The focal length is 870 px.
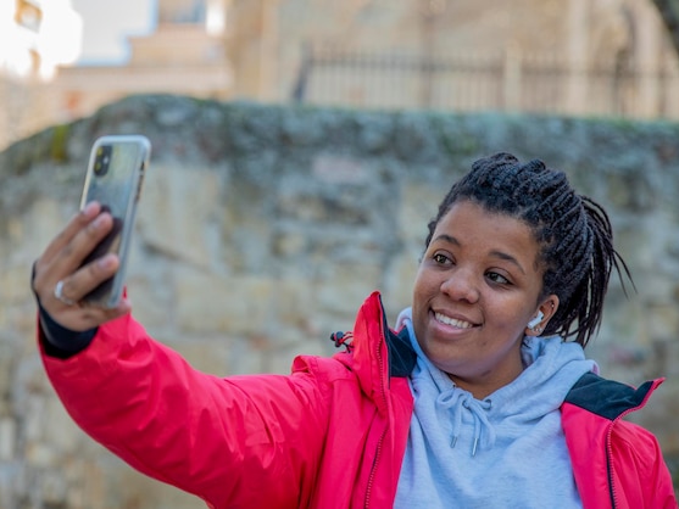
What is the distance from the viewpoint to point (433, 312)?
1642 millimetres

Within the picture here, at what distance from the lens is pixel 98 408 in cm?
118

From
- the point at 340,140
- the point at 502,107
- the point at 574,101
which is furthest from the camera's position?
the point at 574,101

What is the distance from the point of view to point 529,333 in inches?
70.5

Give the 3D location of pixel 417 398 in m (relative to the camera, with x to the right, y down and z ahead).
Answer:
(0.14, 0.27, 1.60)

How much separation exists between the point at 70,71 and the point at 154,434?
73.5 feet

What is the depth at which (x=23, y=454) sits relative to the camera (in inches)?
148

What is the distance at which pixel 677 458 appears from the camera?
11.7ft

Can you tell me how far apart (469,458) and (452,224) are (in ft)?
1.45

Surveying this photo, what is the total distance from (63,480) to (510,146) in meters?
2.29

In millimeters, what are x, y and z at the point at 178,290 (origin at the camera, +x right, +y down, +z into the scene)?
(-640, 143, 3454)

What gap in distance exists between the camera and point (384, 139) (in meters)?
3.61

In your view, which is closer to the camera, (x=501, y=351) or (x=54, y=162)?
(x=501, y=351)

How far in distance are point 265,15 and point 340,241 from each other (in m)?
7.52

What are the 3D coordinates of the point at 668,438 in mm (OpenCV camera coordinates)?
(1344, 754, 3559)

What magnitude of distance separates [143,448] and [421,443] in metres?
0.53

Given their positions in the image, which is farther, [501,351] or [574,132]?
[574,132]

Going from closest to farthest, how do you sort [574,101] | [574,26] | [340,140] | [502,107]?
[340,140], [502,107], [574,101], [574,26]

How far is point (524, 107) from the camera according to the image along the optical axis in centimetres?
851

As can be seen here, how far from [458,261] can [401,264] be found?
1.91 metres

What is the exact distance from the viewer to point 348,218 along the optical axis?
140 inches

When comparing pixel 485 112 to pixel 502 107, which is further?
pixel 502 107

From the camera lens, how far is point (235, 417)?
1385mm
